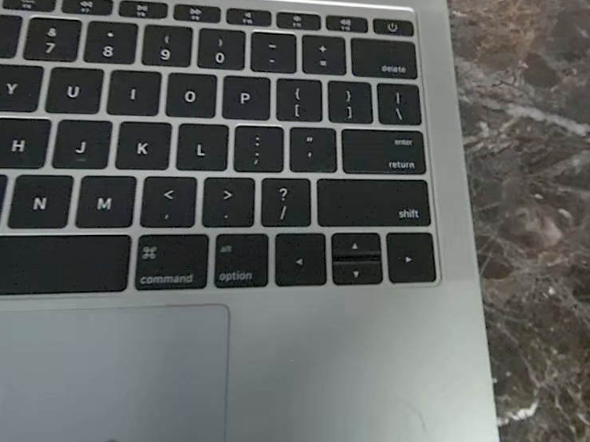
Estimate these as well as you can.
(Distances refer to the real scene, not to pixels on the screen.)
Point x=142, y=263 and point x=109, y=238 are 1.3 centimetres apart.
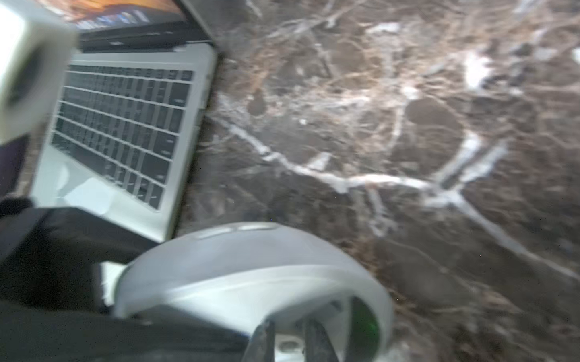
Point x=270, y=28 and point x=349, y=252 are 13.9 centimetres apart.
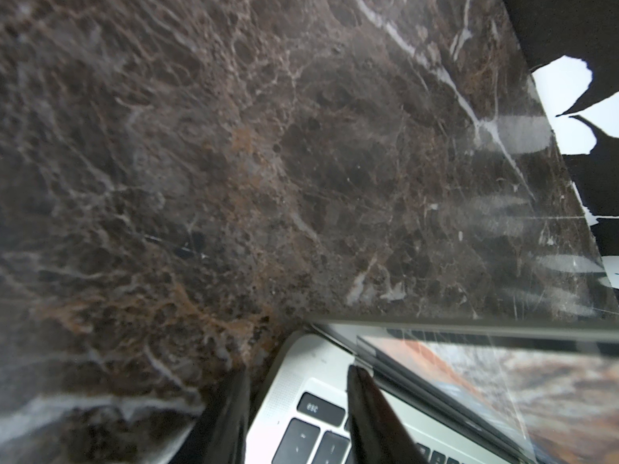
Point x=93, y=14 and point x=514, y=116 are 29.0 centimetres apart.
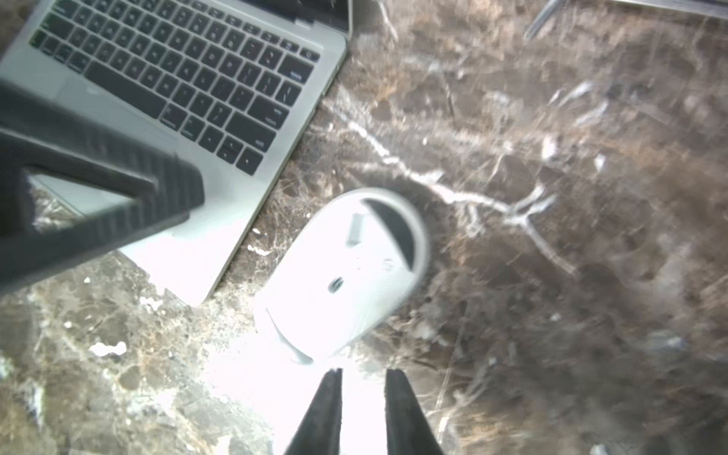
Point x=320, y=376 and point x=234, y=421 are 6.6 centimetres apart.
